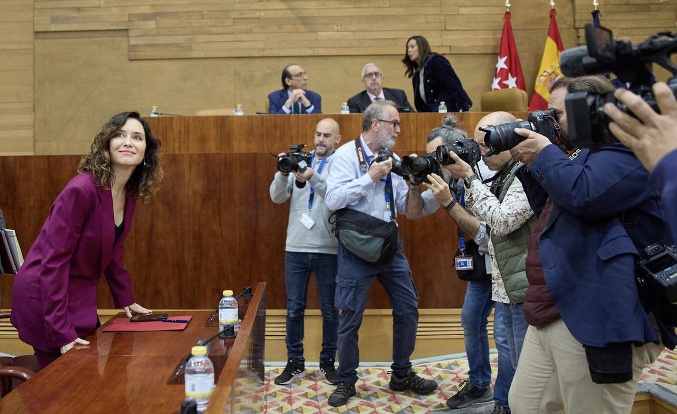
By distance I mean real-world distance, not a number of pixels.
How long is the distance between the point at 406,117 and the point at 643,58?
3.12 metres

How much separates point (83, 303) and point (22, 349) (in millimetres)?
2019

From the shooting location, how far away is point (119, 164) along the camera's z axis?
7.24ft

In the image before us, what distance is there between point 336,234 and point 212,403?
1922mm

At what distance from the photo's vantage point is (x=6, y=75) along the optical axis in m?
6.20

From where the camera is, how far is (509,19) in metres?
5.98

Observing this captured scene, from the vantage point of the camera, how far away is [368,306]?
11.8 feet

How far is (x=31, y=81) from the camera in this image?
6.19m

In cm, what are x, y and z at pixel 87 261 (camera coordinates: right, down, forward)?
(-87, 19, 209)

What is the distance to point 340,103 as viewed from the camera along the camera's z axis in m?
6.11

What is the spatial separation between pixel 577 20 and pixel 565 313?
552cm

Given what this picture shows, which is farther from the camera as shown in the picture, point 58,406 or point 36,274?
point 36,274

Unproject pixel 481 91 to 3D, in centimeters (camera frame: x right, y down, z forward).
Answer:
(146, -118, 614)

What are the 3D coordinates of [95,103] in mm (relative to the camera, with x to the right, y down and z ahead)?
(-2490, -1056, 6148)

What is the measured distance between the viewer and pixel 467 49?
6.14 meters

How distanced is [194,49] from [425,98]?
2.68 meters

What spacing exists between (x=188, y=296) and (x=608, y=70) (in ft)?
9.98

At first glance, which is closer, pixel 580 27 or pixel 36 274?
pixel 36 274

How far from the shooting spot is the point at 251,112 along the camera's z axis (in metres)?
6.12

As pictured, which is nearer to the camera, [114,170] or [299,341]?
[114,170]

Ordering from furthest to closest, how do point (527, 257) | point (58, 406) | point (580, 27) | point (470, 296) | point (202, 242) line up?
point (580, 27) > point (202, 242) > point (470, 296) > point (527, 257) > point (58, 406)

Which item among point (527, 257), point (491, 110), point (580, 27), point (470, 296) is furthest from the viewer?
point (580, 27)

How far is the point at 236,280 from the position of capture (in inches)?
144
